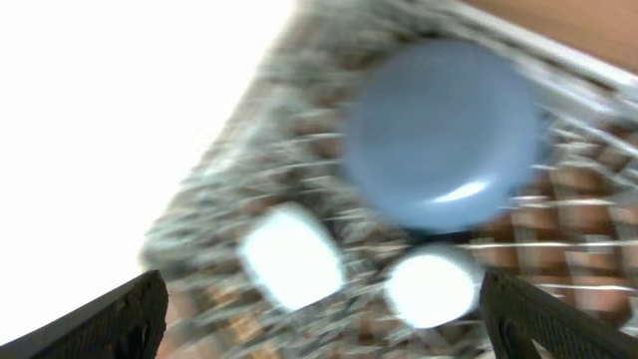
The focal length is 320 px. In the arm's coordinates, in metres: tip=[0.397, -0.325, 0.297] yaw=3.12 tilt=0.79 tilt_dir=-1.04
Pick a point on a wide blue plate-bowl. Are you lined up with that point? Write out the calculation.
Wide blue plate-bowl: at (442, 151)
Spot straight below the gripper: (438, 266)
Offset right in the image: about 0.016 m
Offset up in the image: about 0.102 m
Image right, in the arm's axes = (cos(yaw), sin(yaw)) = (cos(3.12), sin(3.12)) = (-1.000, 0.022)
Image up, in the arm's axes = (-sin(yaw), cos(yaw)) = (-0.022, -1.000)
Move = offset right * image right + offset up * image up = 0.016 * (-1.000, 0.022) + 0.102 * (-0.022, -1.000) = (-0.018, -0.102) m
Target = tip + move = (0.397, -0.325) + (-0.018, -0.102) = (0.379, -0.427) m
Length of the move = sqrt((-0.018)^2 + (-0.102)^2) = 0.104 m
Lined up (within 0.02 m)? 0.104 >= 0.02, so no
